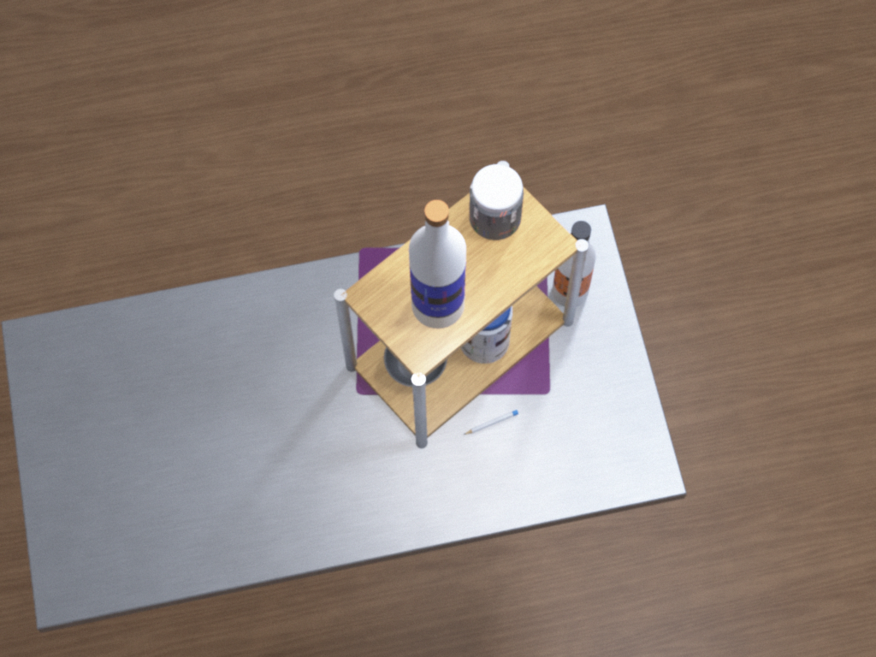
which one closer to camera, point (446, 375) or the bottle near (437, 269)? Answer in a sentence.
Depth-wise, of point (446, 375) and the bottle near (437, 269), the nearer is the bottle near (437, 269).
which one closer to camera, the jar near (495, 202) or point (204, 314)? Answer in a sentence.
Depth-wise, of the jar near (495, 202) and point (204, 314), the nearer is the jar near (495, 202).
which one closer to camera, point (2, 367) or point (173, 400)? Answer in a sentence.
Depth-wise, of point (2, 367) and point (173, 400), the nearer is point (173, 400).
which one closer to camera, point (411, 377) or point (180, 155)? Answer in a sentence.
Depth-wise, of point (411, 377) and point (180, 155), the nearer is point (411, 377).
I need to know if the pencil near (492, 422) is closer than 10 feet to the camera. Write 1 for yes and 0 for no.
1
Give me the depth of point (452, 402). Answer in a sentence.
Measured from the camera, point (452, 402) is 8.2 feet away.
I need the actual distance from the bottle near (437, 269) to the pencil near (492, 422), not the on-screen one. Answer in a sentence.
The 3D distance between the bottle near (437, 269) and the pencil near (492, 422) comes to 1.6 feet.
